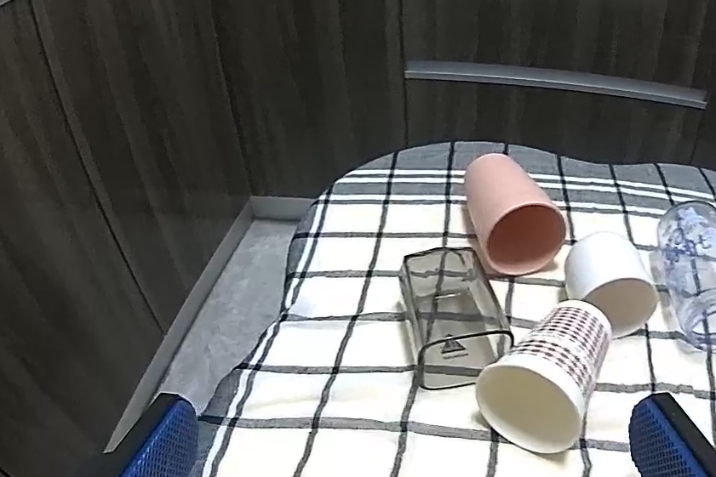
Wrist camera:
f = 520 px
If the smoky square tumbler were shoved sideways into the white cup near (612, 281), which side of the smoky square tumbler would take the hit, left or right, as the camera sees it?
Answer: right
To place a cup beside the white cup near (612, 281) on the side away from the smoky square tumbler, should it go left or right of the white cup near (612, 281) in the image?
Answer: right
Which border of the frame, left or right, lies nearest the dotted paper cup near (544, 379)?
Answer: right
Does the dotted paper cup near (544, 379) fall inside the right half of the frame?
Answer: yes
